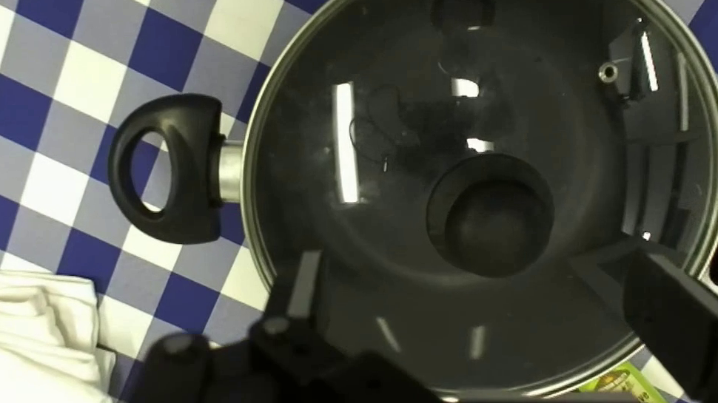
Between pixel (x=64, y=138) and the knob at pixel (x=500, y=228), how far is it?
around 12.9 inches
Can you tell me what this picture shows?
A dark pot with a glass lid and a black loop handle sits on a blue and white checked cloth, with a folded white cloth at the lower left and dark gripper parts along the bottom and right edges.
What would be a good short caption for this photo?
Lidded pot on a checked tablecloth
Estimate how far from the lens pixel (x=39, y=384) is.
around 16.3 inches
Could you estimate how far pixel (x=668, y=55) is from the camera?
around 10.1 inches
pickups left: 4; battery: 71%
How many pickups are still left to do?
There are 4 pickups left.
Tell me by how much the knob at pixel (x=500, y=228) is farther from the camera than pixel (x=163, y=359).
around 5.5 inches
